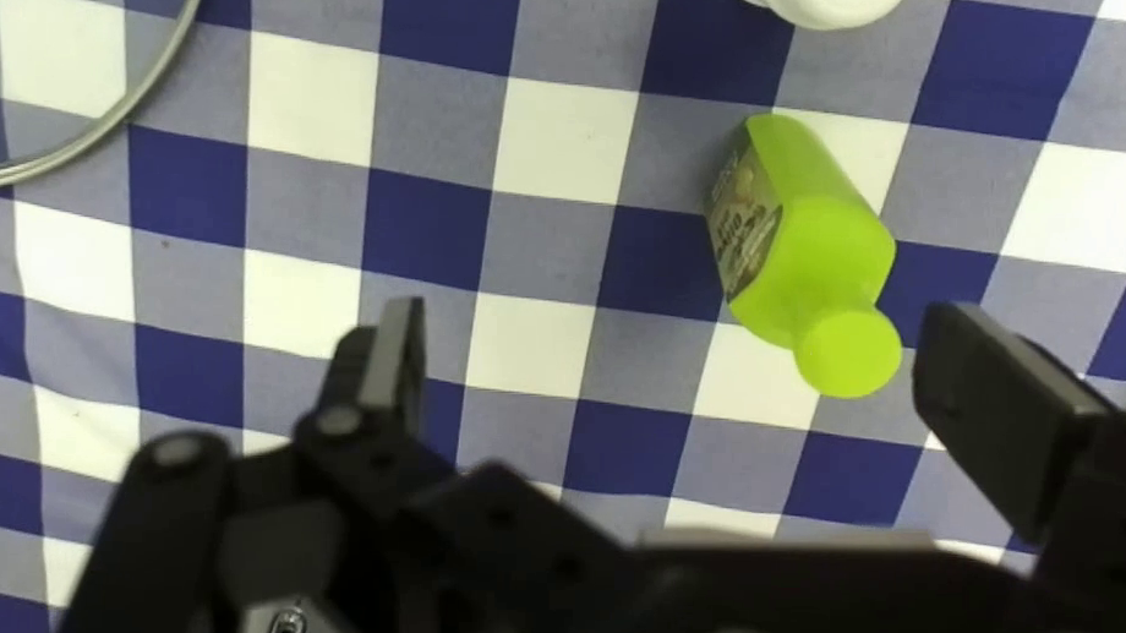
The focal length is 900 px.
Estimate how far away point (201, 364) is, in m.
0.361
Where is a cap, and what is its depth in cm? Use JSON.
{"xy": [850, 352], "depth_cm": 19.8}
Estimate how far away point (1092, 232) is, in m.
0.306
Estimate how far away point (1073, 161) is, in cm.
29.7
